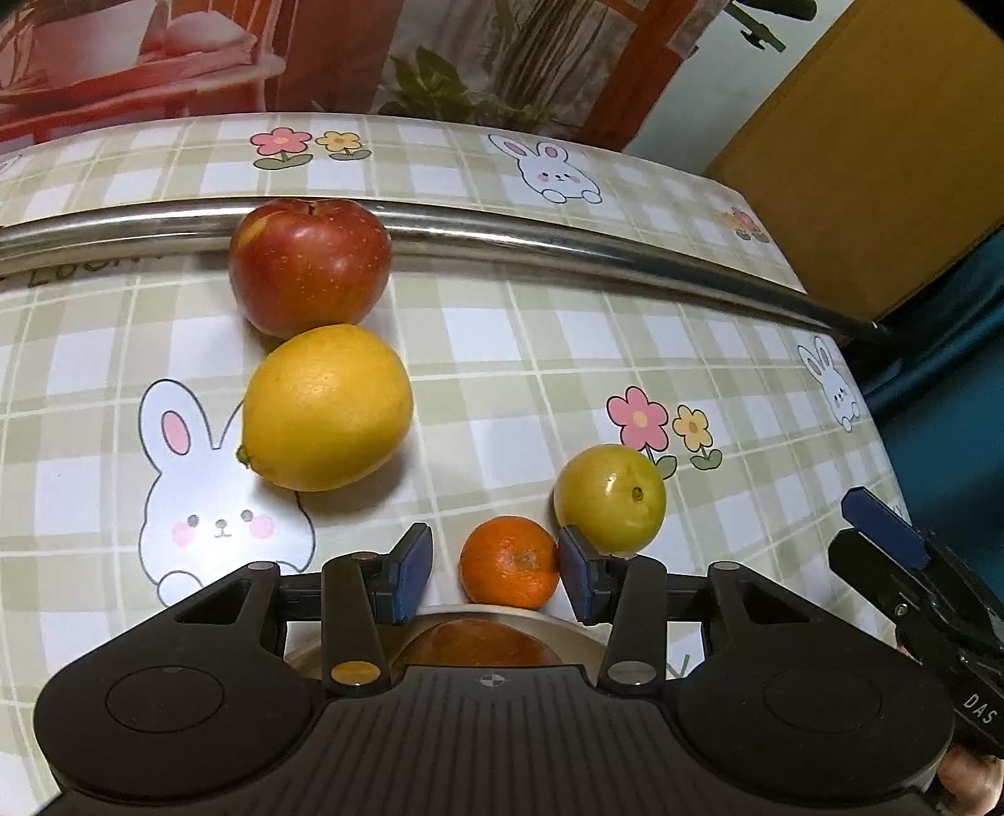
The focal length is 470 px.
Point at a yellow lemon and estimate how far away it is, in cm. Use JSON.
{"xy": [329, 400], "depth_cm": 13.7}
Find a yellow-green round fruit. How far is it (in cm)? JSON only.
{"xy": [612, 491], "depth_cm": 17.3}
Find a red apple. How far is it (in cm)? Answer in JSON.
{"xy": [308, 265], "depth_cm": 14.9}
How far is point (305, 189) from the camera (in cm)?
23.3
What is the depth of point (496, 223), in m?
0.231
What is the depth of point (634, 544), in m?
0.178
